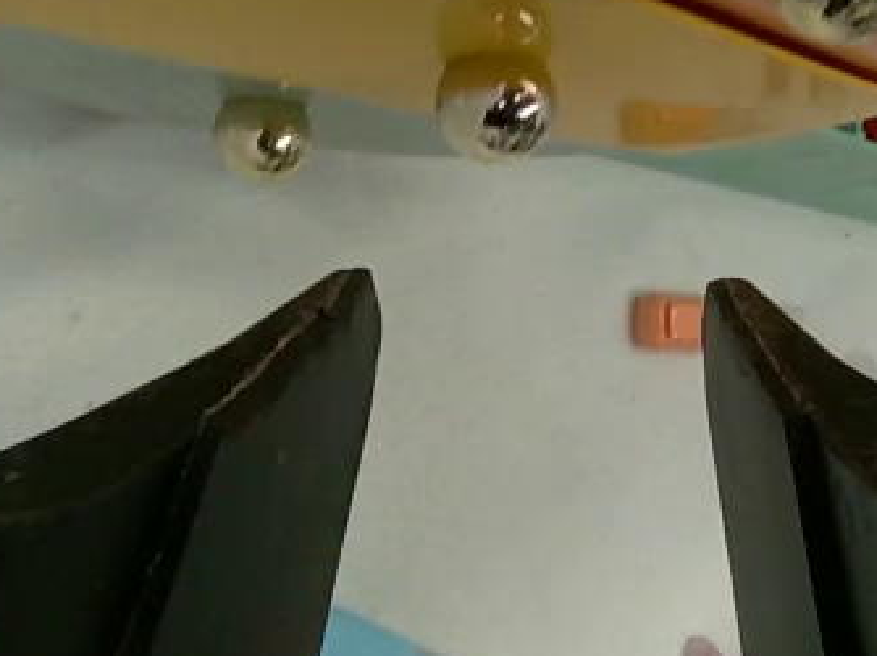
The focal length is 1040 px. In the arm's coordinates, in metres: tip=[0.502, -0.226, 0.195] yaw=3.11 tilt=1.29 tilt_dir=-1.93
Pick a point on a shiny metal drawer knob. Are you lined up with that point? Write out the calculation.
Shiny metal drawer knob: at (497, 93)
Where the gripper would land, going straight down: (59, 358)
Error right in the picture: about 0.018 m
Error up in the picture: about 0.042 m
Picture right, in the arm's axes = (cos(yaw), sin(yaw)) = (cos(3.11), sin(3.11)) = (-1.000, 0.032)
Picture up, in the arm's axes = (-sin(yaw), cos(yaw)) = (-0.032, -1.000)
Move = error right * picture right + error up * picture up = 0.018 * (-1.000, 0.032) + 0.042 * (-0.032, -1.000) = (-0.019, -0.041) m
New position = tip + move = (0.502, -0.226) + (-0.019, -0.041) = (0.483, -0.267) m
Distance to move = sqrt((-0.019)^2 + (-0.041)^2) = 0.045 m
Lined up (within 0.02 m)? 0.045 >= 0.02, so no
